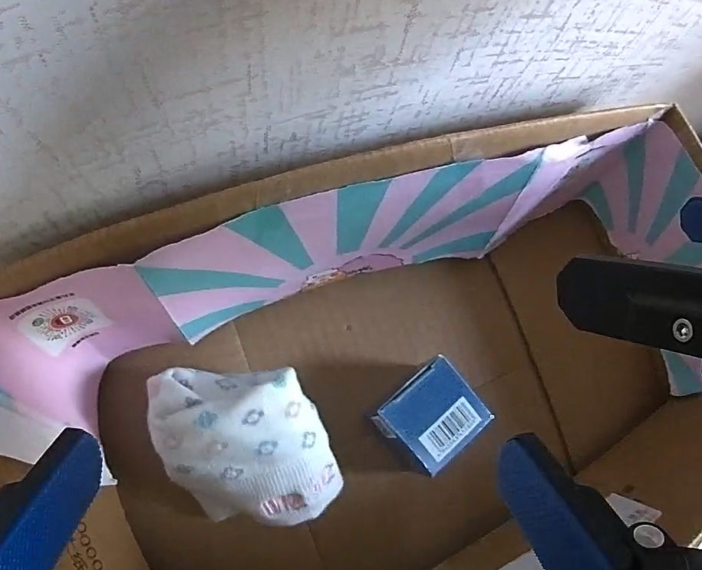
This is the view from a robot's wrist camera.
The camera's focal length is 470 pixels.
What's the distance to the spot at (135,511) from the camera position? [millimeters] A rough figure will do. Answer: 143 mm
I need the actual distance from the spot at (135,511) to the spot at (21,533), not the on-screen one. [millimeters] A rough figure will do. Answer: 96 mm
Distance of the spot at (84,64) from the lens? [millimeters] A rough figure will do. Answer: 73 mm
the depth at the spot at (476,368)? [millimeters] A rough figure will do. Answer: 185 mm
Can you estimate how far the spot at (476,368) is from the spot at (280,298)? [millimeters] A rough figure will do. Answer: 83 mm
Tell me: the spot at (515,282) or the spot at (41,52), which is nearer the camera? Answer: the spot at (41,52)
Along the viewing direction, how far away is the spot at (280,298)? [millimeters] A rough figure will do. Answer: 175 mm
